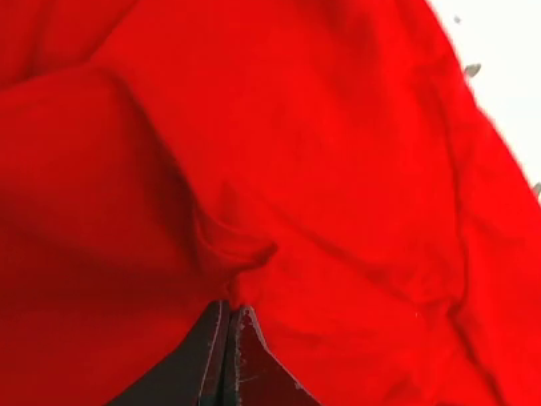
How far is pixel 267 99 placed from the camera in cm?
17.5

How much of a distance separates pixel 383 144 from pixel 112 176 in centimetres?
9.9

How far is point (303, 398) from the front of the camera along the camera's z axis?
3.17 inches

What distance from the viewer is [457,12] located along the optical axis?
0.222 m

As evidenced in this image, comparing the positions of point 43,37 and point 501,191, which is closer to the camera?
point 43,37

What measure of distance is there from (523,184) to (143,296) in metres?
0.173

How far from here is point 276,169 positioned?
0.592 ft

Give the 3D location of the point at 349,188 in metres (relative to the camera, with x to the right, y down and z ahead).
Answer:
(0.029, -0.005, 0.193)

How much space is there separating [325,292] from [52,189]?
0.106 metres

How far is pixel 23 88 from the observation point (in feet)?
0.440

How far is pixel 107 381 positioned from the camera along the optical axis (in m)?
0.156

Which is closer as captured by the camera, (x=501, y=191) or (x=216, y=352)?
(x=216, y=352)

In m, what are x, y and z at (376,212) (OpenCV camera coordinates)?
(0.040, 0.004, 0.200)

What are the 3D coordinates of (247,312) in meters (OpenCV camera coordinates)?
(-0.006, 0.029, 0.134)

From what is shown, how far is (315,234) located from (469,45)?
0.112 meters

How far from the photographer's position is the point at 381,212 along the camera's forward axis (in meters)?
0.201

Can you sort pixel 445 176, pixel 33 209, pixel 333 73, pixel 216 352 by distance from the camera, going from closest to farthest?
pixel 216 352 < pixel 33 209 < pixel 333 73 < pixel 445 176

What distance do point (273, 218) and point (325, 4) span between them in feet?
0.239

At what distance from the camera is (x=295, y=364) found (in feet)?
0.651

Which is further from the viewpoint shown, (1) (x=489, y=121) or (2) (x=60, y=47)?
(1) (x=489, y=121)

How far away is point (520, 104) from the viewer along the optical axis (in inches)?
9.80

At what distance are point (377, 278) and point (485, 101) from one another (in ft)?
0.322

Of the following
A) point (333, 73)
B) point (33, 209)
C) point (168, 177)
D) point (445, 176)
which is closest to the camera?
point (33, 209)
